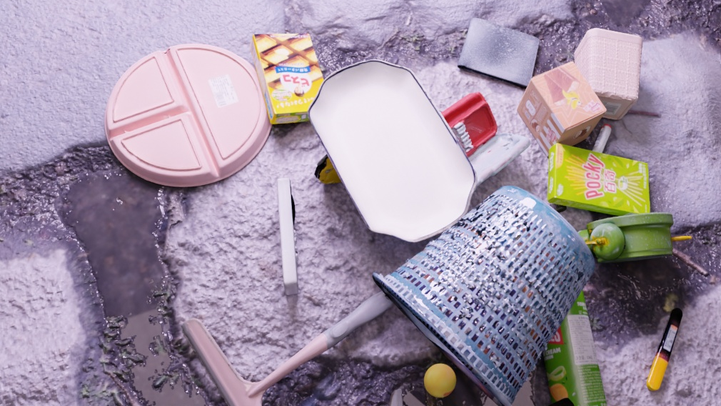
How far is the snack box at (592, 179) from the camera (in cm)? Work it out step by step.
Opposite edges: (547, 172), (649, 191)
Actual span across the line of sight ≈ 15.2 cm
Apparent span = √((649 - 547)² + (191 - 172)²) = 104 px
Focal length ≈ 660 px
Distance from the camera = focal length · actual span / apparent span = 660 · 15.2 / 104 = 96.5 cm
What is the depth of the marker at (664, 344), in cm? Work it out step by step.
Opposite edges: (678, 308), (651, 391)
Actual span across the line of sight ≈ 11.9 cm
Apparent span = √((678 - 651)² + (391 - 308)²) = 87 px
Distance from the camera = focal length · actual span / apparent span = 660 · 11.9 / 87 = 90.3 cm
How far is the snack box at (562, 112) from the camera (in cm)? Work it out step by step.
Opposite edges: (536, 75), (582, 140)
Actual span across the line of sight ≈ 12.0 cm
Apparent span = √((582 - 536)² + (140 - 75)²) = 80 px
Distance from the camera = focal length · actual span / apparent span = 660 · 12.0 / 80 = 99.0 cm
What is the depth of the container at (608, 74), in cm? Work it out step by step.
Opposite edges: (608, 30), (608, 119)
Actual span across the line of sight ≈ 14.0 cm
Apparent span = 119 - 30 = 89 px
Distance from the camera = focal length · actual span / apparent span = 660 · 14.0 / 89 = 103.8 cm
